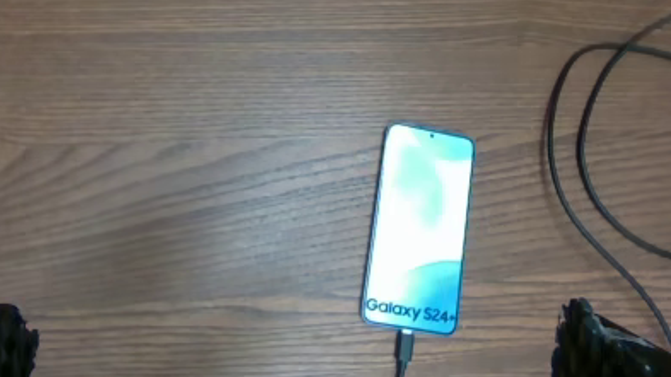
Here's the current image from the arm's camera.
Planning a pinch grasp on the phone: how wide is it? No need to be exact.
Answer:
Something like 3 inches.
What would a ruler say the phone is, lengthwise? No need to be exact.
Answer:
Maybe 6 inches.
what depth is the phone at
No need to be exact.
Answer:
Looks like 18 inches.
